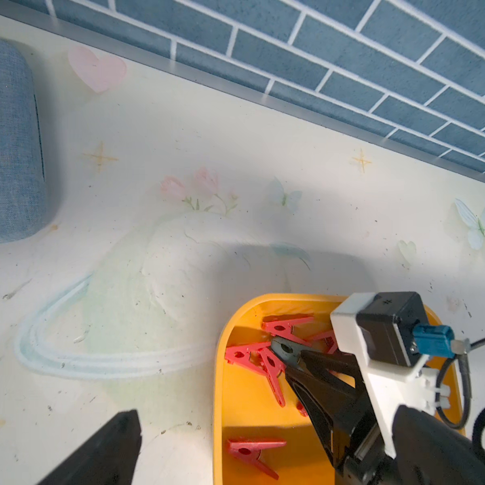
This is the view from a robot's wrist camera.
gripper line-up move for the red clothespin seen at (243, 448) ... Left 20 mm / down 166 mm.
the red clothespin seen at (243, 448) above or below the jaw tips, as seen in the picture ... Below.
